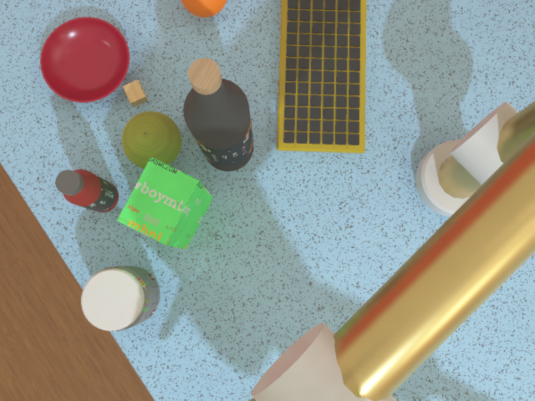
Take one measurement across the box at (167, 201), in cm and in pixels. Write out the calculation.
Actual size ≈ 8.4 cm
Edges: (150, 236), (183, 172)
Size in the image = √((183 − 150)² + (236 − 172)²) = 72 px
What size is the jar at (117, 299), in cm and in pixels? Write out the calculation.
Actual size ≈ 10.8 cm
Edges: (81, 299), (159, 299)
Size in the image = 159 − 81 = 78 px
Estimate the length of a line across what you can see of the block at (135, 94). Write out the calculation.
Actual size ≈ 3.3 cm
Edges: (130, 83), (140, 103)
Size in the image = √((140 − 130)² + (103 − 83)²) = 22 px
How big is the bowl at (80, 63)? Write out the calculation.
Actual size ≈ 13.1 cm
Edges: (53, 91), (116, 28)
Size in the image = √((116 − 53)² + (91 − 28)²) = 89 px
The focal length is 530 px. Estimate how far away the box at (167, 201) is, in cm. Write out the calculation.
Depth = focal length × actual size / size in the image = 530 × 8.4 / 72 = 61.8 cm
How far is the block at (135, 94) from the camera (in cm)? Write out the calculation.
Depth = focal length × actual size / size in the image = 530 × 3.3 / 22 = 79.5 cm
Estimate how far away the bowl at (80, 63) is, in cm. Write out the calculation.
Depth = focal length × actual size / size in the image = 530 × 13.1 / 89 = 78.0 cm
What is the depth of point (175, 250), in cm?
76.9
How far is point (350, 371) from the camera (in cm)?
39.7
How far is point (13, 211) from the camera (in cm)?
170.8
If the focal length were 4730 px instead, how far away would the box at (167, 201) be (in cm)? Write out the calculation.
Depth = focal length × actual size / size in the image = 4730 × 8.4 / 72 = 551.8 cm
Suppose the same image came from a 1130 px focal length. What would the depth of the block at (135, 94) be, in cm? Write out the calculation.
Depth = focal length × actual size / size in the image = 1130 × 3.3 / 22 = 169.5 cm
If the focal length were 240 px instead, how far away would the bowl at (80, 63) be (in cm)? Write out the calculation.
Depth = focal length × actual size / size in the image = 240 × 13.1 / 89 = 35.3 cm
